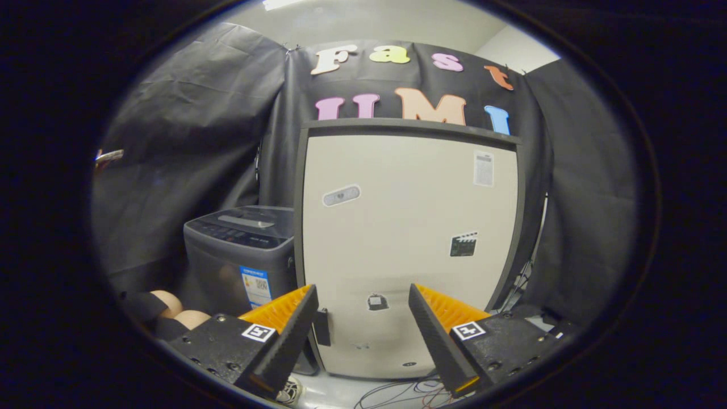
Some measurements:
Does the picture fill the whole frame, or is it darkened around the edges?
The edges are dark, because the wide-angle lens leaves black around a rounded view.
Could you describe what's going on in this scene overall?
A two-fingered gripper with black and orange fingers points towards a large pale panel with a dark frame and several stickers on it. A dark grey appliance stands to the left, black sheeting covers the walls, and colourful letters are fixed up above. Some loose cables lie on the floor.
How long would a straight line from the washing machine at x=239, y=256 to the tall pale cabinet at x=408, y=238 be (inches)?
9.4 in.
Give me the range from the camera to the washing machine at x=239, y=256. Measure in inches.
8.7 in.
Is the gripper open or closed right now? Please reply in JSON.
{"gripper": "open"}
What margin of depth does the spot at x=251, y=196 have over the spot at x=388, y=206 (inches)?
17.2 in.
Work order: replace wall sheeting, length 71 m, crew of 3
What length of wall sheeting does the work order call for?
The work order calls for 71 m of wall sheeting.
